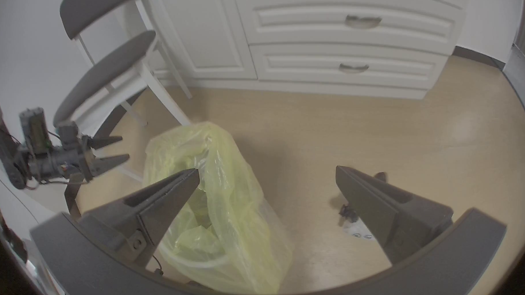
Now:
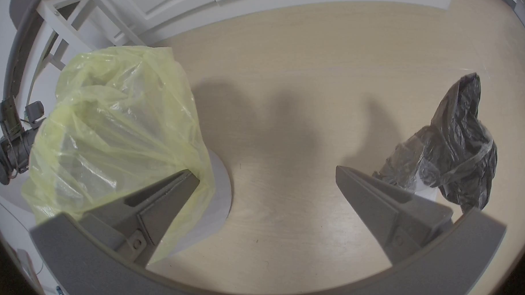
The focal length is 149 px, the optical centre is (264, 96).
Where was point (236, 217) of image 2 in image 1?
[269, 227]
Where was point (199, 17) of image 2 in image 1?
[240, 83]
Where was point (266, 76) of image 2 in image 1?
[291, 146]
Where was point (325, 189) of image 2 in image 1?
[319, 212]
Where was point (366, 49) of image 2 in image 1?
[351, 136]
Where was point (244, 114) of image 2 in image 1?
[276, 167]
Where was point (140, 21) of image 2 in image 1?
[189, 70]
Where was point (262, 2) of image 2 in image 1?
[290, 87]
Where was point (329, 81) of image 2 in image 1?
[327, 154]
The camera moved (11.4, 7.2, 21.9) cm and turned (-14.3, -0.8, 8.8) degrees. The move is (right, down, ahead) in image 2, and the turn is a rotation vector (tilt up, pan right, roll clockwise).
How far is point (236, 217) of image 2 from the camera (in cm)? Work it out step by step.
Same point in image 1: (269, 227)
Lens distortion: too large to triangulate
Estimated depth ≈ 20.1 cm
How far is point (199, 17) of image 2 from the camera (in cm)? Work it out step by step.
Same point in image 1: (240, 83)
Lens distortion: too large to triangulate
Estimated depth ≈ 49.3 cm
